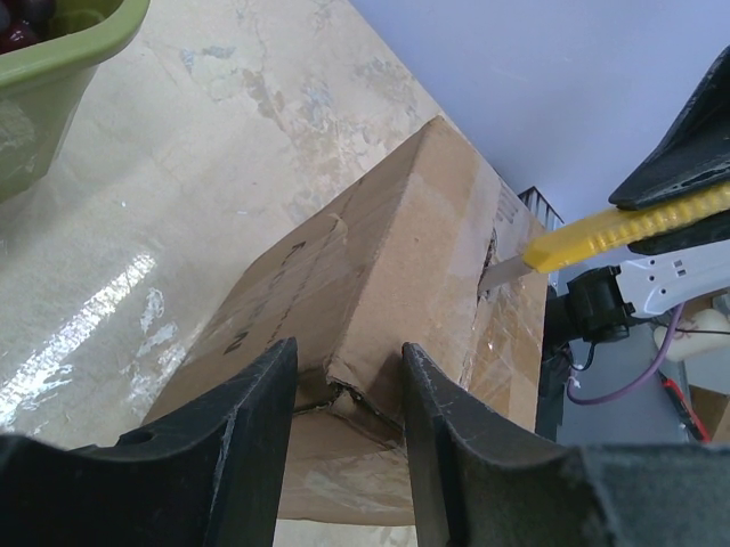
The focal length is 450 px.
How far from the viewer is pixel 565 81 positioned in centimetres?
67.1

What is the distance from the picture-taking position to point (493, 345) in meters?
0.184

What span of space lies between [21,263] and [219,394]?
260mm

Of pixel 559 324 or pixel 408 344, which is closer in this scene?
pixel 408 344

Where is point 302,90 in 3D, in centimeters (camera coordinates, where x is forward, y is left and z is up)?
(50.5, 7.9, 21.3)

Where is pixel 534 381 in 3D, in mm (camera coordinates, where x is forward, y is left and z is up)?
(198, -72, -47)

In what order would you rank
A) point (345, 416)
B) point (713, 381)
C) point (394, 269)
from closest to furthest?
point (345, 416)
point (394, 269)
point (713, 381)

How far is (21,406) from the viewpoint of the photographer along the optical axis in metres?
0.251

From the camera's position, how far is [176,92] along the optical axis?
392 millimetres

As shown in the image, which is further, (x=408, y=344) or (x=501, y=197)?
(x=501, y=197)

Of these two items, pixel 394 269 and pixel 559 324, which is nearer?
pixel 394 269

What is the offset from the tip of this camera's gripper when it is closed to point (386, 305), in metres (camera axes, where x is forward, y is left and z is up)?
(0.005, -0.013, 0.015)

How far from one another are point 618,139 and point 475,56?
10.48 inches

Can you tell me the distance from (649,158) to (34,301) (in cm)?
33.6

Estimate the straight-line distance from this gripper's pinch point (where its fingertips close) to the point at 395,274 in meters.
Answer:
0.033

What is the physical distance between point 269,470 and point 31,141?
22.1cm

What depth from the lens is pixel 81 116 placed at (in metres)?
0.330

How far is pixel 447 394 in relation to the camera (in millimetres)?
97

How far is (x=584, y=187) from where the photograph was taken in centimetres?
78.8

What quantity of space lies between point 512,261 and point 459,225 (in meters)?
0.028

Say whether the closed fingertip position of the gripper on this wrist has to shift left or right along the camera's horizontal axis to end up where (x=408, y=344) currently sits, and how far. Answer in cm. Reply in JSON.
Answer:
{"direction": "right", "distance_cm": 2.0}

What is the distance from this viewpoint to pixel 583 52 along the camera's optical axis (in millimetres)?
637

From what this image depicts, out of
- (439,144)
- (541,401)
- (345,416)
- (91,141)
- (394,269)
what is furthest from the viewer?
(541,401)

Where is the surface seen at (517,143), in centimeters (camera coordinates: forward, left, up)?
(76.9, -25.2, 23.3)

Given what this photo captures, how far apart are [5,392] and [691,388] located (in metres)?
1.360

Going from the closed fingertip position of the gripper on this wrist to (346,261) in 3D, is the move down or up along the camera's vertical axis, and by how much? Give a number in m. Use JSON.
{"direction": "up", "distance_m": 0.031}

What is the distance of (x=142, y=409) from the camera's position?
289 millimetres
